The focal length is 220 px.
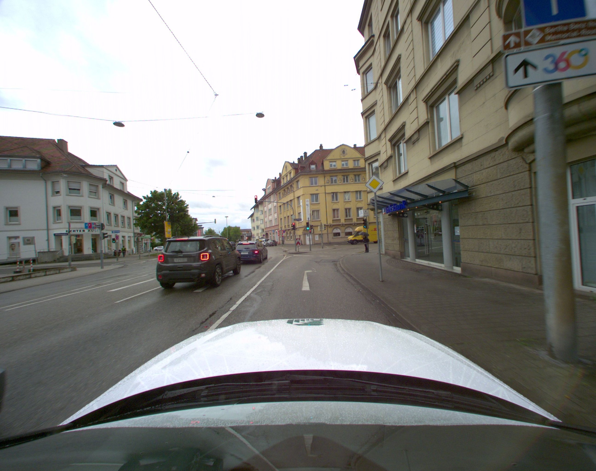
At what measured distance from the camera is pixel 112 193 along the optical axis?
36537 mm

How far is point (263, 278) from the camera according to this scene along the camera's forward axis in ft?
27.1

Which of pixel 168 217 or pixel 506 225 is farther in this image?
pixel 168 217

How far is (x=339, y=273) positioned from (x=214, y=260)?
15.6ft

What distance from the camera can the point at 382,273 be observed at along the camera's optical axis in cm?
796

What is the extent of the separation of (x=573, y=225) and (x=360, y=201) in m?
38.5

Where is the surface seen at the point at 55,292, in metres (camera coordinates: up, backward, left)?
(-2.02, -7.83, 8.66)

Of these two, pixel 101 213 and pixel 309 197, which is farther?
pixel 309 197

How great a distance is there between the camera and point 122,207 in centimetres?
3999

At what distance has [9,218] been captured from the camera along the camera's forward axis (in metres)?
27.2

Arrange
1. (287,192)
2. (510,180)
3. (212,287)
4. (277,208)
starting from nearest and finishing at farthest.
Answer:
1. (510,180)
2. (212,287)
3. (287,192)
4. (277,208)

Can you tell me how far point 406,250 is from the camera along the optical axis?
1221 centimetres

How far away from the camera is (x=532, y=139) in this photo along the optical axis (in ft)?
8.28

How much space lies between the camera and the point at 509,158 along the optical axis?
5486 millimetres

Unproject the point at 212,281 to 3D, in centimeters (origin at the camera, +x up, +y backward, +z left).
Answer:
(-169, -800, 322)

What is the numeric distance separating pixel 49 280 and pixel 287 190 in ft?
139

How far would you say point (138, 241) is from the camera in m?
46.1

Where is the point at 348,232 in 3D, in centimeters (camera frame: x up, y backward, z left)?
(44, -4983, -1023)

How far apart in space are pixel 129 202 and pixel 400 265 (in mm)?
50652

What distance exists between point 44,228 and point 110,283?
3123cm

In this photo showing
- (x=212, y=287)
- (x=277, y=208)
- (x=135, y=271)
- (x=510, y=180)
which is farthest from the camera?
(x=277, y=208)

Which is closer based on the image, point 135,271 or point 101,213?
point 135,271

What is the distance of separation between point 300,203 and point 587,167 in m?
41.6
